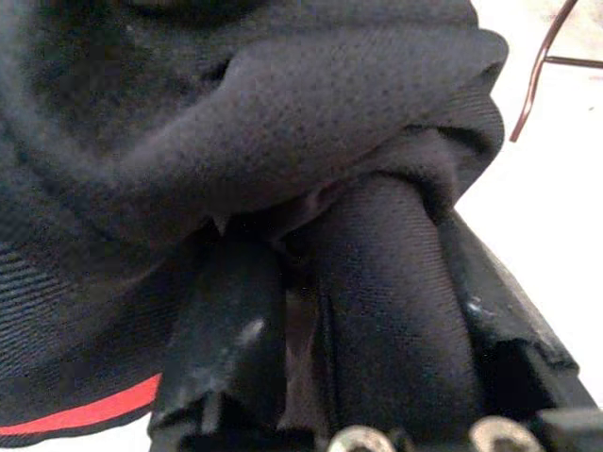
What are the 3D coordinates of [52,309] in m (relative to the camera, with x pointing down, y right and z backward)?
(0.015, -0.045, -0.068)

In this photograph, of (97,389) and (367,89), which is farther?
(97,389)

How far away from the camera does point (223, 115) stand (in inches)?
2.07

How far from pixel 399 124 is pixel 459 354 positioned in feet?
0.112

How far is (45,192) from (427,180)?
0.194ft

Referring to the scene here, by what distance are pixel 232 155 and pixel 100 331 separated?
5.8 centimetres

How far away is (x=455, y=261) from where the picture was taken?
60mm

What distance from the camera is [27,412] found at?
89 millimetres

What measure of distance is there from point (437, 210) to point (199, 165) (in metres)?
0.040

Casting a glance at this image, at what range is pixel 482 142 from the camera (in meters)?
0.063

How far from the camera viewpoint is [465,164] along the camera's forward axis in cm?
6.6

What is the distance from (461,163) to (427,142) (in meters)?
0.011

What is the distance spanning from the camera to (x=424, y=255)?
0.188 ft

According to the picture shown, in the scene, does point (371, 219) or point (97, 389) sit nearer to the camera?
point (371, 219)

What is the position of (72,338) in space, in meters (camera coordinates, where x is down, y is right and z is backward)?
(0.024, -0.048, -0.079)

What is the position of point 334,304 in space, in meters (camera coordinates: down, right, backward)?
(0.013, 0.005, -0.062)

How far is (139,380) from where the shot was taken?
100mm

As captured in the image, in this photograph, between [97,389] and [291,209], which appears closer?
[291,209]

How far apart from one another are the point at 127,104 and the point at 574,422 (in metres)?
0.085

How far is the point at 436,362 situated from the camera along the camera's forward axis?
0.174 feet

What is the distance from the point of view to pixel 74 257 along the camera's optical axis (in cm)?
6.1
